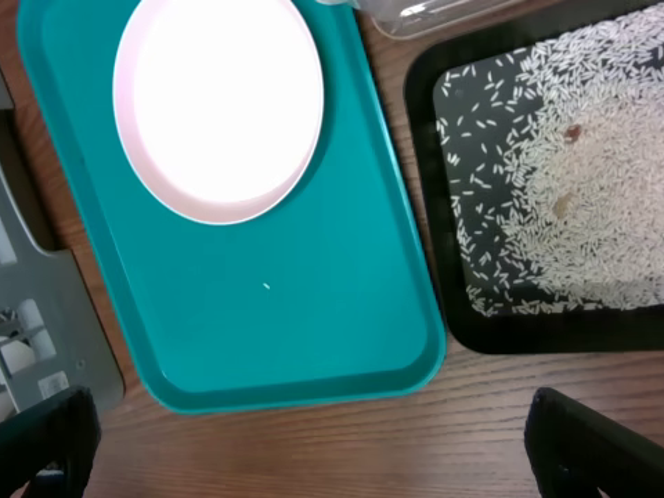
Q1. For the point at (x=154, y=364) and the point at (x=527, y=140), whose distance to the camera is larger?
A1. the point at (x=154, y=364)

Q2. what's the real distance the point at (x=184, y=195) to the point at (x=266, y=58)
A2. 13.0 centimetres

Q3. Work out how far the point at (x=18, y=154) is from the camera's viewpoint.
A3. 43.4 centimetres

